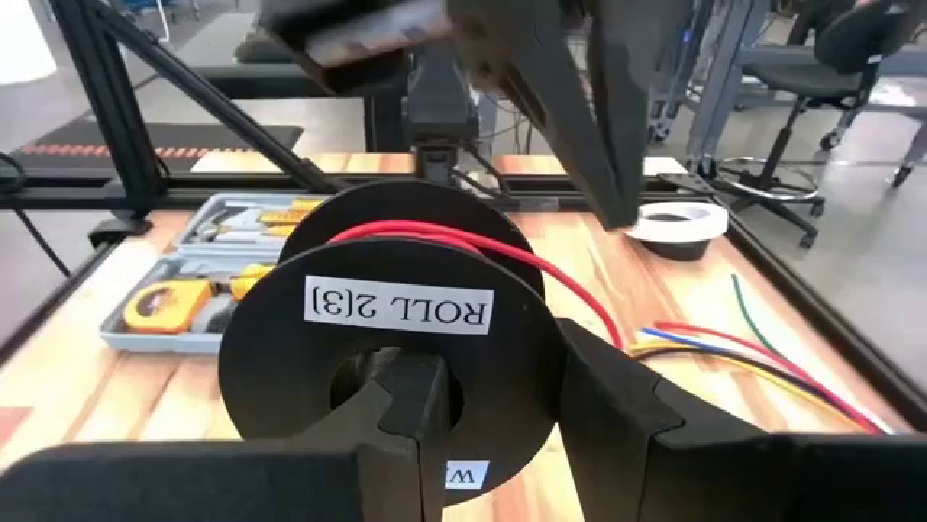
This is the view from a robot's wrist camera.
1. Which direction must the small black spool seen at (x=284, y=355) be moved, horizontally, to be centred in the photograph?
right
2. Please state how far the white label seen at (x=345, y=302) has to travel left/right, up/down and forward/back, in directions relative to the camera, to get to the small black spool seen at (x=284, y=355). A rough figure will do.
left 13 mm, down 11 mm and forward 6 mm
